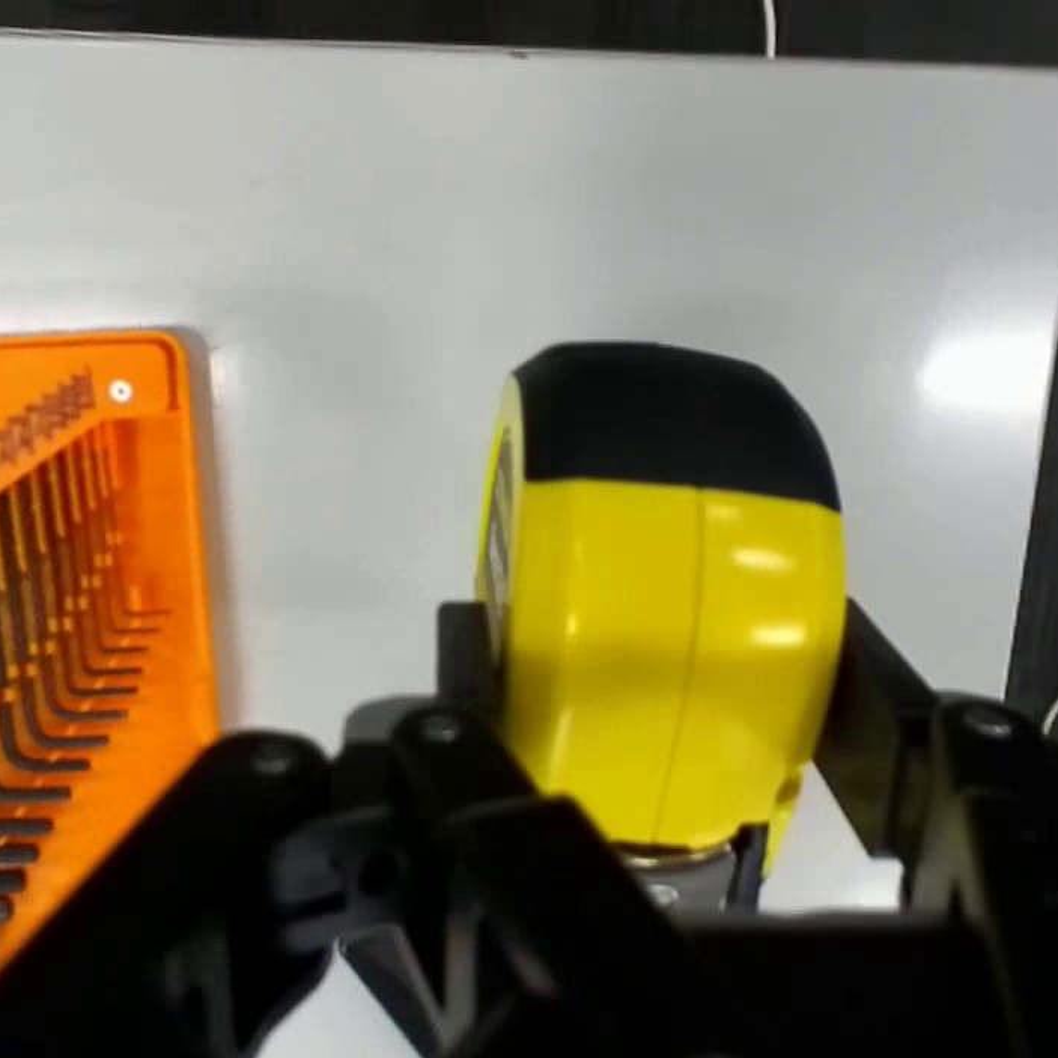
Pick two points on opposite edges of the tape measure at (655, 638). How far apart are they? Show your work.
Actual size ≈ 7.3 cm
Opposite edges: (638, 855), (680, 350)
Size in pixels = √((680 - 638)² + (855 - 350)²) = 507 px
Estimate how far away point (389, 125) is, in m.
0.268
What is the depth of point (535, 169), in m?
0.272
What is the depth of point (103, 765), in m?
0.290
